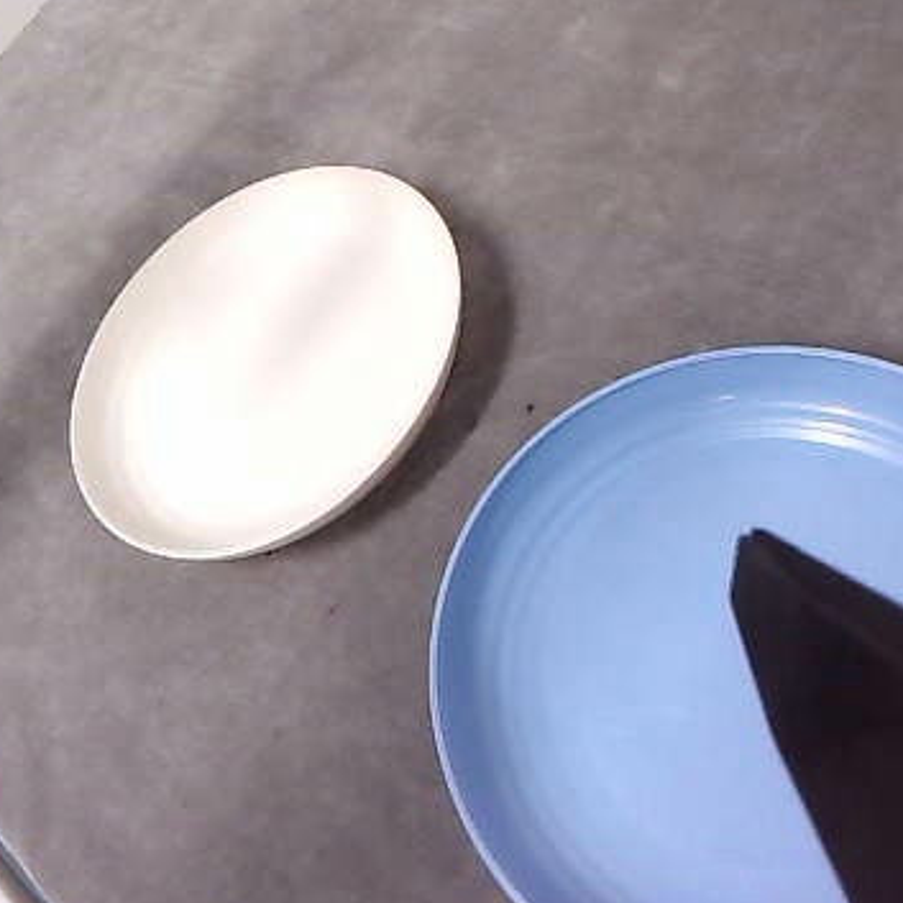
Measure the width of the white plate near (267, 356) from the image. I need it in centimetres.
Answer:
19.9
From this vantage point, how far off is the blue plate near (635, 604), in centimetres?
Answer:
37.4
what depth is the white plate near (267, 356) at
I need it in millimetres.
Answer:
531
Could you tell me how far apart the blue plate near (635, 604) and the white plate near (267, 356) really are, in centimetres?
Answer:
21.3
